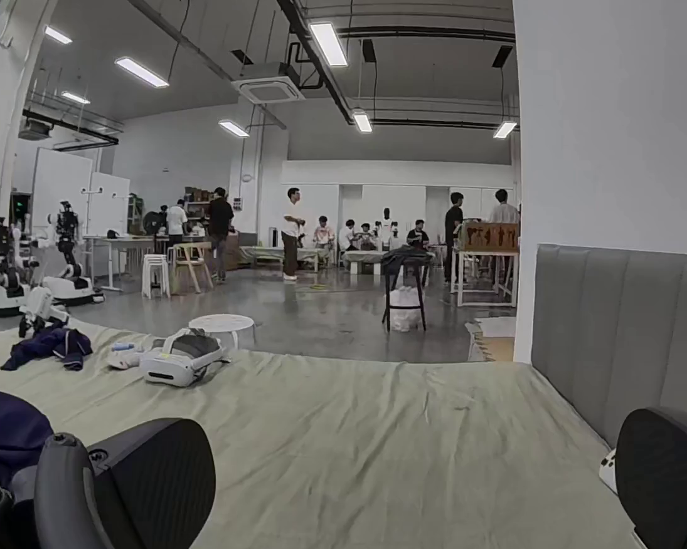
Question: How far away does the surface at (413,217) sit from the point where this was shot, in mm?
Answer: 7305 millimeters.

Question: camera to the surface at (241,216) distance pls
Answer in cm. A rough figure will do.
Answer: 788 centimeters.

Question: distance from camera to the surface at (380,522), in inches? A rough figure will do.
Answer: 17 inches.

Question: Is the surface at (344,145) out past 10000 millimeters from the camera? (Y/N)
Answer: N.

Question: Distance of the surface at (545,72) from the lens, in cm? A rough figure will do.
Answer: 99 centimeters.

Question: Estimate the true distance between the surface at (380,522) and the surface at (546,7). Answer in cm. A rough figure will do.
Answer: 155 centimeters.

